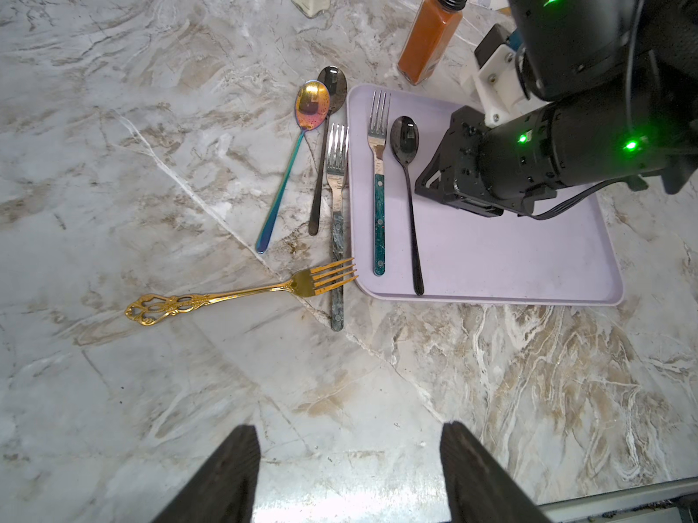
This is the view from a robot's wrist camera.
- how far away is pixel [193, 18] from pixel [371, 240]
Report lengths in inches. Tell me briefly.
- Estimated: 12.9 inches.
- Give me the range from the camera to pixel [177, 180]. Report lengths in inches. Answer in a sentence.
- Pixel [177, 180] sits about 11.7 inches away.
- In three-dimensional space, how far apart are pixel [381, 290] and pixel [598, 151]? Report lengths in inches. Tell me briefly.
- About 7.9 inches apart.
